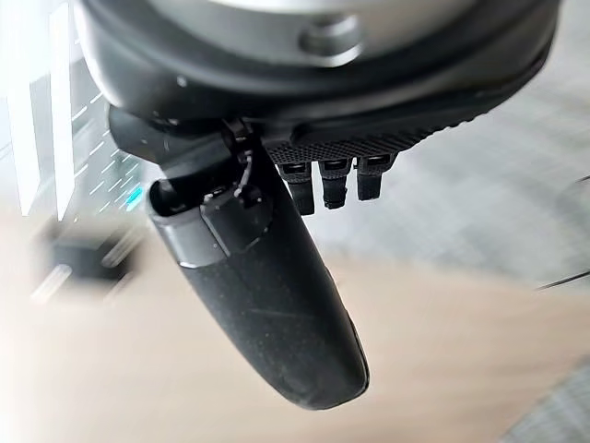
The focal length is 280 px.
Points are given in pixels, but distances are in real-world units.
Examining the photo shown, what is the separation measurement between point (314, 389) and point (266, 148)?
0.192 ft

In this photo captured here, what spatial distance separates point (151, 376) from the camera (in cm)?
13.3

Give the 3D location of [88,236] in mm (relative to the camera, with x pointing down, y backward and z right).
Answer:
(2, -97, -71)

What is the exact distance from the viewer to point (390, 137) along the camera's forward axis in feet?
0.218

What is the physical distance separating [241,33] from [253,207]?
27 millimetres

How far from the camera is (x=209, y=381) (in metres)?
0.147

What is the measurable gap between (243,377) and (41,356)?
0.297ft

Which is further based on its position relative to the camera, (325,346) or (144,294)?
(144,294)

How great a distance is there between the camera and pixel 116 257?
0.102 metres

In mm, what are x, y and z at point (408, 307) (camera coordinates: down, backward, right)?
(45, -162, 66)

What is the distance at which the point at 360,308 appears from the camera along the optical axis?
15.2cm

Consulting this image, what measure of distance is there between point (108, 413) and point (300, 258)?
15.4 centimetres

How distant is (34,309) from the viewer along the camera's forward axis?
0.329ft

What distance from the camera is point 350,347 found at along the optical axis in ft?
0.220

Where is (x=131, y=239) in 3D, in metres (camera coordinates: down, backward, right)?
(0.003, -0.100, -0.058)

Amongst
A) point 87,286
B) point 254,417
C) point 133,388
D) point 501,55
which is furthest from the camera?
point 254,417

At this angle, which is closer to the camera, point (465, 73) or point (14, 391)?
point (465, 73)

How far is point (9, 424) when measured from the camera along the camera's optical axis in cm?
12.4

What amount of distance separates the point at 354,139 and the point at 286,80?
0.027 m

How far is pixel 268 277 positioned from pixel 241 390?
0.453 ft

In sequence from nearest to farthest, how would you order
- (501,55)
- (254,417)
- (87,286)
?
(501,55) → (87,286) → (254,417)

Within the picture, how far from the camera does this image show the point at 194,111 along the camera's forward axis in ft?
0.170
